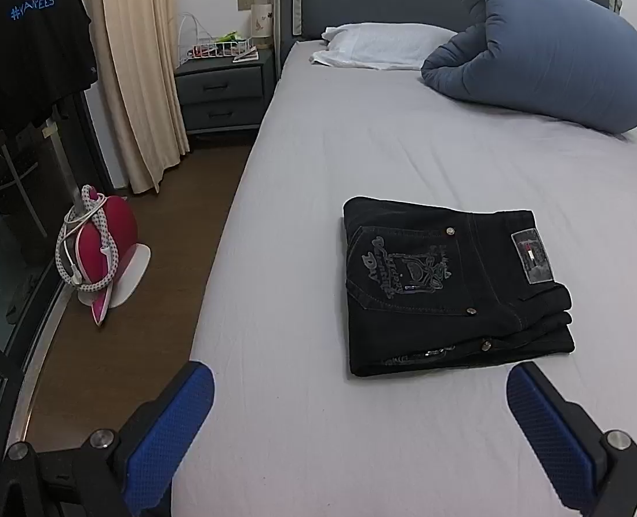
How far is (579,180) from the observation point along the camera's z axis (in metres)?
0.60

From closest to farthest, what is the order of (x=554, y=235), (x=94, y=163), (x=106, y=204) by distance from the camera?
(x=554, y=235), (x=106, y=204), (x=94, y=163)

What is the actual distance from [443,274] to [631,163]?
2.727 feet

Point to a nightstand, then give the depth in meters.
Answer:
(223, 91), 1.728 meters

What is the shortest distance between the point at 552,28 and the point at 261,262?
98.6 centimetres

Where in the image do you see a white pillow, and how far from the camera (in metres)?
(377, 44), 1.265 metres

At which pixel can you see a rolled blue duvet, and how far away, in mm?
(545, 56), 711 mm

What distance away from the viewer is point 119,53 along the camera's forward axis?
1.26 metres

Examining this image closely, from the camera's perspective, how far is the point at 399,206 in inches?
19.35

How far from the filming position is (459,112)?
841mm

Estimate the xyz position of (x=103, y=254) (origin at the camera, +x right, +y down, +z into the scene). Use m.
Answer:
(-0.731, -0.014, 1.051)

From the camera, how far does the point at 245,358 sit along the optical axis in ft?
1.23

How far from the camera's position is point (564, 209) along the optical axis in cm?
53.1

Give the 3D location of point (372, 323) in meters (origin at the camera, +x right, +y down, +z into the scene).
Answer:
(0.054, 0.065, 0.351)

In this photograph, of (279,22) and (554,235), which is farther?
(279,22)

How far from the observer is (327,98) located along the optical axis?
3.035 ft

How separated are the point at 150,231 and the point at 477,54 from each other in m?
1.45

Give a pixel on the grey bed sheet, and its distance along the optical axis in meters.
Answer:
[417,467], 0.274 meters

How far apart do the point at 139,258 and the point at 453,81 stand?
130.2 centimetres

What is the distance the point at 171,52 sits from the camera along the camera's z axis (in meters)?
1.66

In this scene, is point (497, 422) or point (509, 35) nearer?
point (497, 422)
